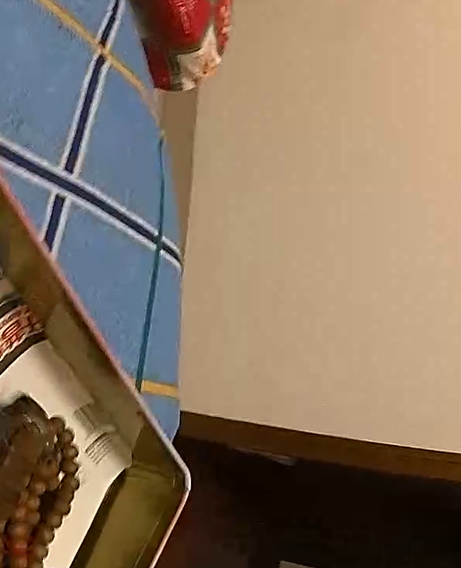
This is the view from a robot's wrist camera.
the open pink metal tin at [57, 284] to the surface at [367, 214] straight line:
112.4 centimeters.
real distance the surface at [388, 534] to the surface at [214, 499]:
124.9 centimeters.
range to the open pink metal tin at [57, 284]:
14.9 centimeters.
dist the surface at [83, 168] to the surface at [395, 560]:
292.2 centimeters.
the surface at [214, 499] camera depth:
192.0 centimeters.
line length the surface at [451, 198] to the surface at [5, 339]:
115.9 centimeters.
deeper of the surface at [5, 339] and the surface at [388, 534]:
The surface at [388, 534].
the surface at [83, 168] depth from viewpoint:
21.3 centimeters.
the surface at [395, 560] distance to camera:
238.2 centimeters.
